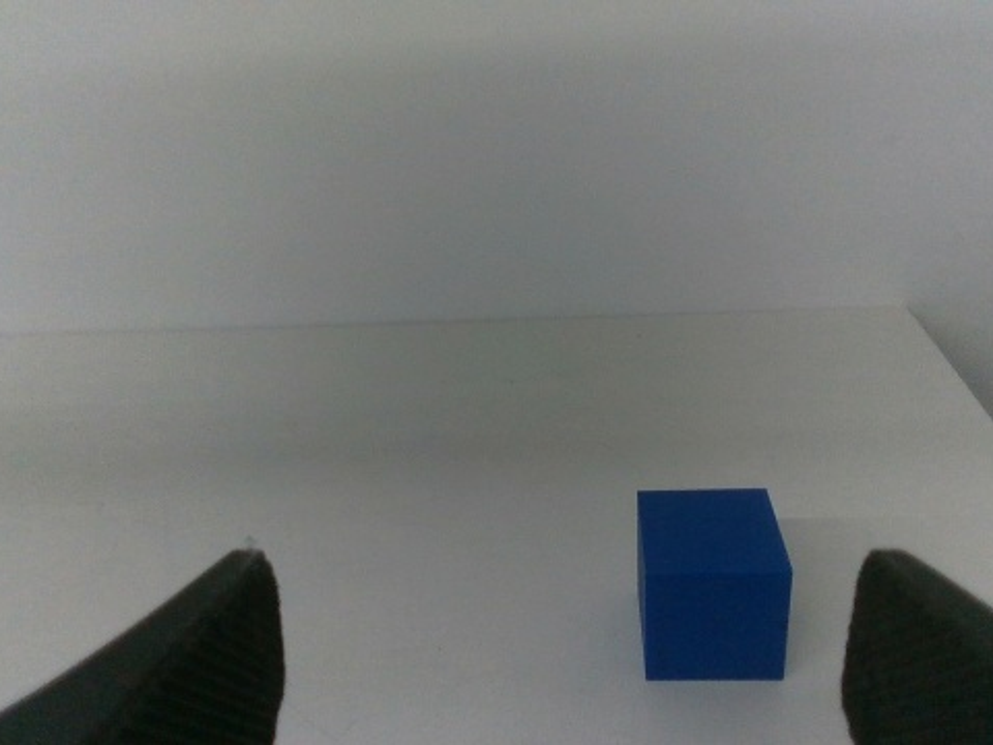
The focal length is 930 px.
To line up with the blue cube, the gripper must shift right.
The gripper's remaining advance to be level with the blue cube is 17 cm.
